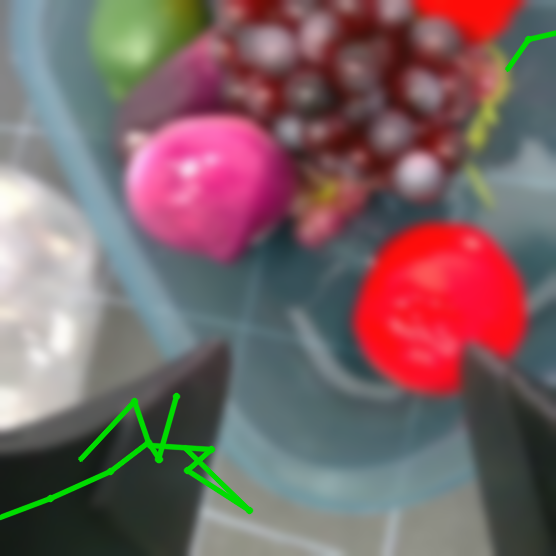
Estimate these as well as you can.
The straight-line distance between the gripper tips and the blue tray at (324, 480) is 6cm.
